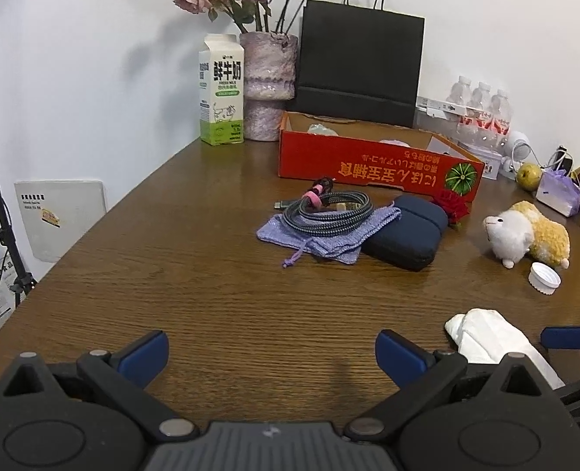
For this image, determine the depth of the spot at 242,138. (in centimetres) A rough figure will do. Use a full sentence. The camera sees the spot at 242,138 at a depth of 66 cm.
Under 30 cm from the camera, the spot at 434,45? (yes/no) No
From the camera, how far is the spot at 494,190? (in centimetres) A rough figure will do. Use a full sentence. In this image, the depth of the spot at 494,190 is roughly 58 cm.
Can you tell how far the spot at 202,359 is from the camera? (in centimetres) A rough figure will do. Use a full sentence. The estimated depth of the spot at 202,359 from the camera is 18 cm.
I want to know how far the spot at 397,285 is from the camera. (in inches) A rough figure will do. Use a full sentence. Measured from the camera, the spot at 397,285 is 10 in away.
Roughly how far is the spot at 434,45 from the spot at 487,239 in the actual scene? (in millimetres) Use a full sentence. The estimated distance from the spot at 487,239 to the spot at 434,45 is 565 mm.
